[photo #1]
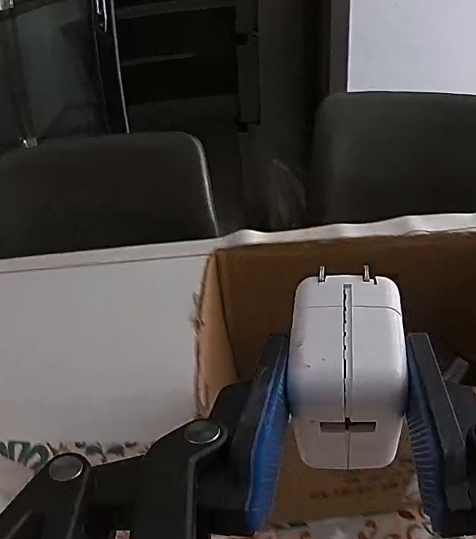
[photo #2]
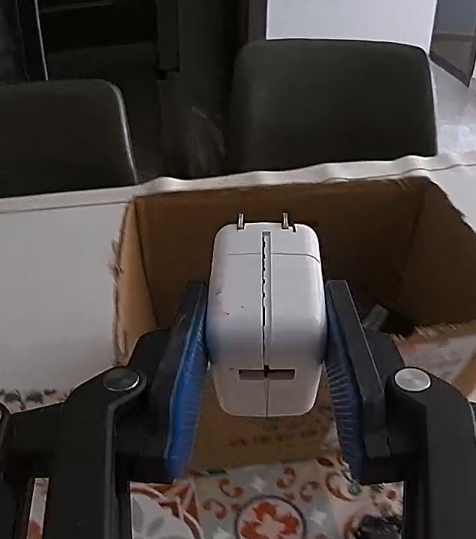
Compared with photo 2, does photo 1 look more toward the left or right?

left

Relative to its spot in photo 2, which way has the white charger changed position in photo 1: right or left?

right

